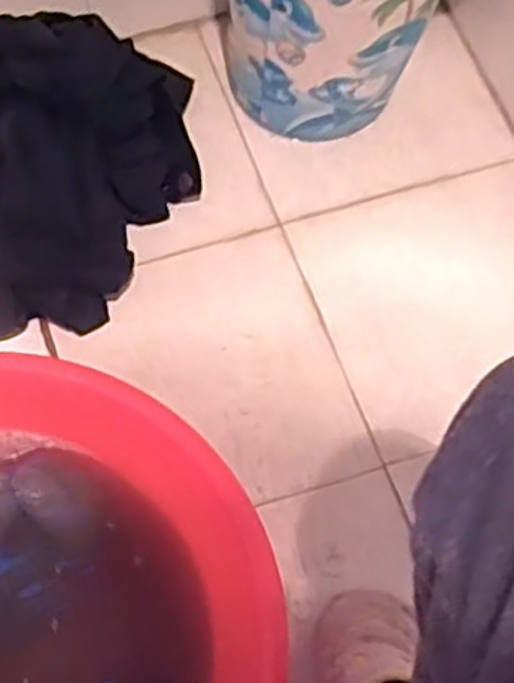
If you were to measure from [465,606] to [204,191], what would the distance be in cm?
70.7

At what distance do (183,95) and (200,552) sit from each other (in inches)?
23.74

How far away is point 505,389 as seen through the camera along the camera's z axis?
1.295 ft

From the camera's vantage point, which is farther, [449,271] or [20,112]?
[449,271]

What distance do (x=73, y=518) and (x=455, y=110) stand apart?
2.314 ft

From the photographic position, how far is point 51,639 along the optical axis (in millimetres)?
707

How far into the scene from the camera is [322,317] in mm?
973

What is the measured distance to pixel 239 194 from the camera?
102.8 cm

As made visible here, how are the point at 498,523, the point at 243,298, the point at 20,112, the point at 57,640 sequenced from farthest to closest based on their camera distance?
the point at 243,298 > the point at 20,112 > the point at 57,640 > the point at 498,523

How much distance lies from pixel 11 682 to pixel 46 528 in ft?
0.466

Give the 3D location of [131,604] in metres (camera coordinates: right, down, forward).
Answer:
(-0.110, 0.234, 0.724)

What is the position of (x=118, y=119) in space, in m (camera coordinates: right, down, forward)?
(-0.148, -0.228, 0.922)

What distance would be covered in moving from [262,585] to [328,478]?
0.735 feet

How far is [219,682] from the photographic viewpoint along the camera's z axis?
0.678 metres

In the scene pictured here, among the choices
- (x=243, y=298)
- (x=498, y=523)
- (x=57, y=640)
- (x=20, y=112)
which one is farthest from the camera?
(x=243, y=298)

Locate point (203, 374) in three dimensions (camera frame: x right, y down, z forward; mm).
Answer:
(-58, 37, 912)

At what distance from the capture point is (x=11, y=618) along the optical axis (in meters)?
0.712

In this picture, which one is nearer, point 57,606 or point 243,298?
point 57,606

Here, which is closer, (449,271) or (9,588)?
(9,588)

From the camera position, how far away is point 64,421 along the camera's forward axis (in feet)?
2.427

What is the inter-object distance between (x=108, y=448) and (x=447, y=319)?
44.4 centimetres

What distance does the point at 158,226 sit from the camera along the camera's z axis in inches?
38.87

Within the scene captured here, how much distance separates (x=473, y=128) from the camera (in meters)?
1.132
